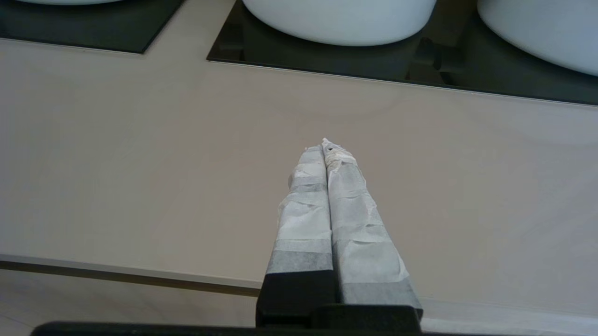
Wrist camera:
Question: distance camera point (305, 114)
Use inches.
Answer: 12.8 in, roughly.

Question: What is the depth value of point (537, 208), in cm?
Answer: That's 27.0 cm.

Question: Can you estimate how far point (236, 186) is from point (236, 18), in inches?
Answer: It's about 11.5 in.

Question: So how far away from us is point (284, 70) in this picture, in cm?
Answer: Depth: 37.0 cm.

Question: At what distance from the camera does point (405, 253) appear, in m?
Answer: About 0.240 m from the camera.

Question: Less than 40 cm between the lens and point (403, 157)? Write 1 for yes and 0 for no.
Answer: 1

